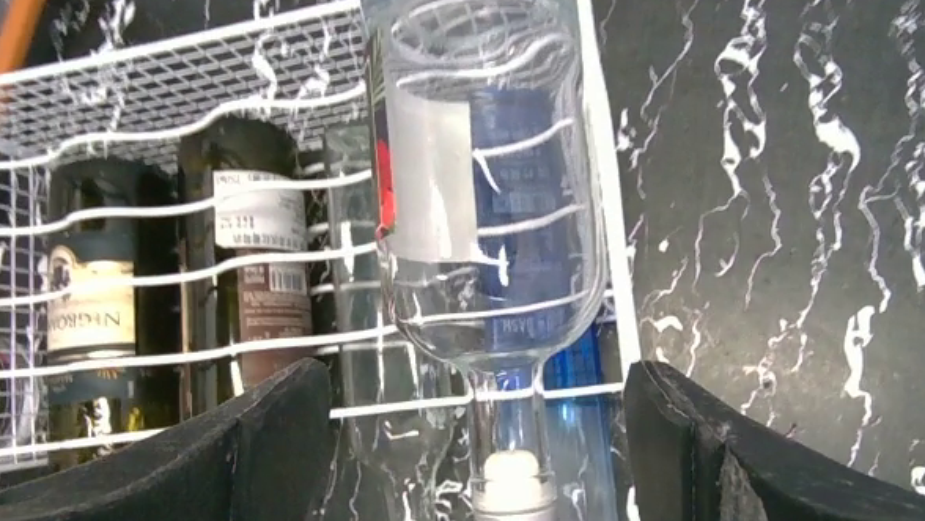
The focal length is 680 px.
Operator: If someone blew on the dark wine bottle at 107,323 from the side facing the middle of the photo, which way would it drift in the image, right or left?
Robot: left
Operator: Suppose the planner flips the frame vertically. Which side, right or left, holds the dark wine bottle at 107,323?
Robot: left
